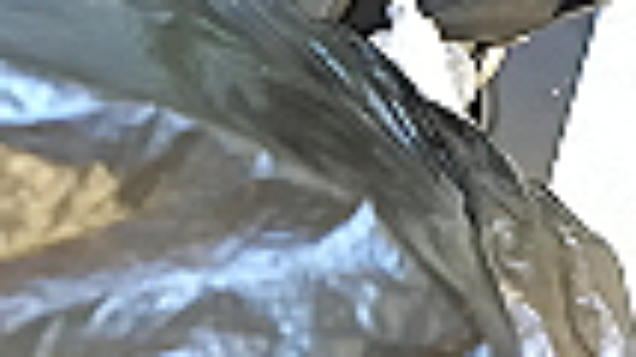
How far does the camera sit from the spot at pixel column 633, row 50?
a) 39.2in
b) 60.4in
Answer:
a) 39.2in
From the spot at pixel column 26, row 330, how far is the spot at pixel column 62, row 264? [inches]
Answer:
0.4in
5.3in: is the spot at pixel column 50, row 342 farther than that from the camera?
a) No
b) Yes
Answer:
a) No
How far are the spot at pixel column 74, row 252 and the spot at pixel column 633, row 50 from each other?
a) 16.3in
b) 27.1in
c) 45.0in
d) 9.8in
Answer:
c) 45.0in
